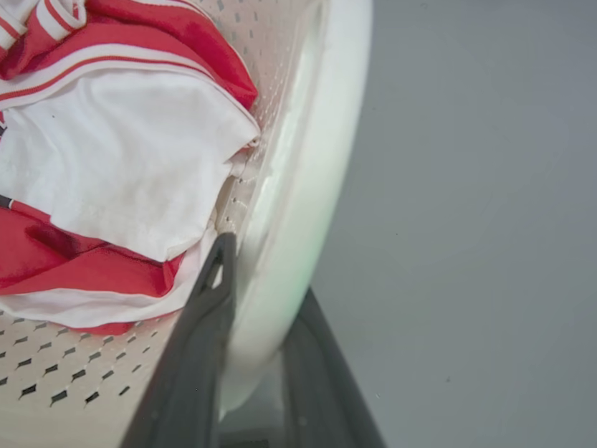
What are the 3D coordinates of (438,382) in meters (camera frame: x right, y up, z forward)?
(0.145, -0.166, 0.393)

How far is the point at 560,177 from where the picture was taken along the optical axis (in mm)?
442

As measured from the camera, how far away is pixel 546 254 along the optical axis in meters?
0.426

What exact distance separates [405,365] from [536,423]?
0.151 m

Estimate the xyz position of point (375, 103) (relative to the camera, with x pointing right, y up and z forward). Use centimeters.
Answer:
(8.7, 13.8, 41.9)

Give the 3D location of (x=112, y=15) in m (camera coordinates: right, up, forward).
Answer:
(-0.119, 0.136, 0.212)

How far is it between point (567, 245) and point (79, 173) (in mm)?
491

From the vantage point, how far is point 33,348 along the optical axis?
171 mm

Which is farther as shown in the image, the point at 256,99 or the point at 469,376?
the point at 469,376

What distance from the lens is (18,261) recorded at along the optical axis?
0.185 metres

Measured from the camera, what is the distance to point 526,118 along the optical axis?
44.3cm

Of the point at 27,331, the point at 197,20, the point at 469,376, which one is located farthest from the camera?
the point at 469,376

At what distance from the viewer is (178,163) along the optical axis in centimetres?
21.2

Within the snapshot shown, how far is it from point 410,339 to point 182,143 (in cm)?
31.3

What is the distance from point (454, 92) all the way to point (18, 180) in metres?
0.441

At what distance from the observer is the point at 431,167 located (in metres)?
0.421

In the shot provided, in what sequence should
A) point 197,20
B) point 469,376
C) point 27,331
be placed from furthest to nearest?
point 469,376 > point 197,20 > point 27,331

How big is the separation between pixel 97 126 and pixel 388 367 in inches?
13.88

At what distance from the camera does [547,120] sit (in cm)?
44.7

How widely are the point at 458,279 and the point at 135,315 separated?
34.0cm

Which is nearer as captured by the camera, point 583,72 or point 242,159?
point 242,159

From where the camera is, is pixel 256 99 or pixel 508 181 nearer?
pixel 256 99

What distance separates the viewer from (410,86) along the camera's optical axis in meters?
0.427
